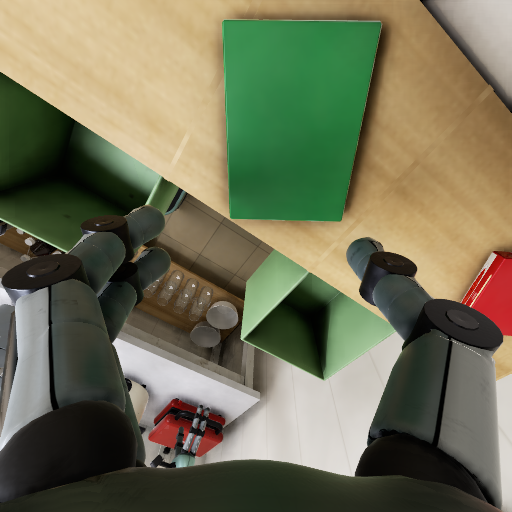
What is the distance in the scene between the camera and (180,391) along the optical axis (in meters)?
1.166

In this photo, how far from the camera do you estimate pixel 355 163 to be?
0.514 ft

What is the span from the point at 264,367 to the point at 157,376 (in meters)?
0.562

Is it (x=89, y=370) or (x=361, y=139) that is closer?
(x=89, y=370)

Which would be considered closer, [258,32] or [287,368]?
[258,32]

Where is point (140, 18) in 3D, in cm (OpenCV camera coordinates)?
(-5.8, -12.0, 12.5)

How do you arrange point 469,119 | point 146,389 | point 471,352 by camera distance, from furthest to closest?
point 146,389 > point 469,119 > point 471,352

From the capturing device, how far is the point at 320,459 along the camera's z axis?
804 mm

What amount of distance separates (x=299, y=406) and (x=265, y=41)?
1148mm

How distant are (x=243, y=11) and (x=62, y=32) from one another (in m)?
0.095

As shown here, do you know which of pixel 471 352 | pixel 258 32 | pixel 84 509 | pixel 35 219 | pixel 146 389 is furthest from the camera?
pixel 146 389

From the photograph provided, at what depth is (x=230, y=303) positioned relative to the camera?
1.690m

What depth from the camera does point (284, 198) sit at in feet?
0.516

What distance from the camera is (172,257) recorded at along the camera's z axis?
182.7 centimetres

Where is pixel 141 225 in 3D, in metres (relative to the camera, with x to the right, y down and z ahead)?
(-0.050, -0.013, 0.107)

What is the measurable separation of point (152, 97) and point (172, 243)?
5.615ft

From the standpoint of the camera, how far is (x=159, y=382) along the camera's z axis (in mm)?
1135

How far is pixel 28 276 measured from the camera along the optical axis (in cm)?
6.5

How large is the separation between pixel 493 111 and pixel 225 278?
1.825 m

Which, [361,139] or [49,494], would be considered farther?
[361,139]

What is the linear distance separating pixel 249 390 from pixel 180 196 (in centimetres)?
104.7

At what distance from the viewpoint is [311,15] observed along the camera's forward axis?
0.122 m

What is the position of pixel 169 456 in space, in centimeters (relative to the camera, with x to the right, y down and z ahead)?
(-45.2, 104.8, 129.3)
